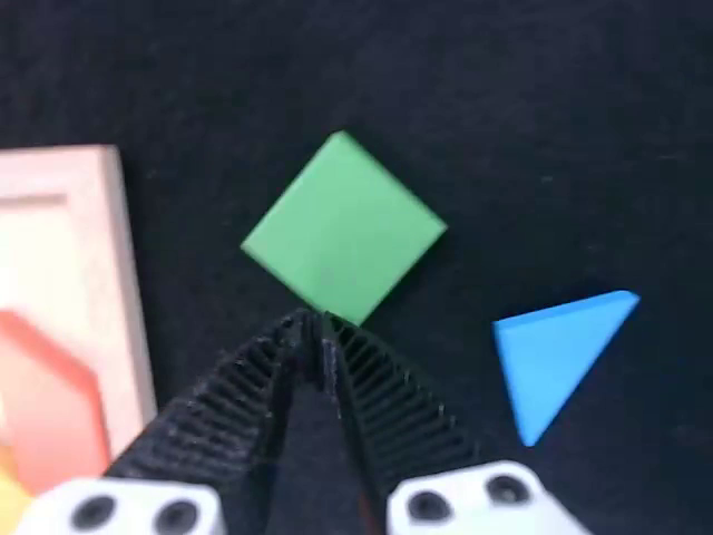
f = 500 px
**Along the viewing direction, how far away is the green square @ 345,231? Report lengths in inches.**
4.8 in

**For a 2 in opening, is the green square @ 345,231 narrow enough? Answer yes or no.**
yes

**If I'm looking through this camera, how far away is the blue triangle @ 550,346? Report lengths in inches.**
5.0 in

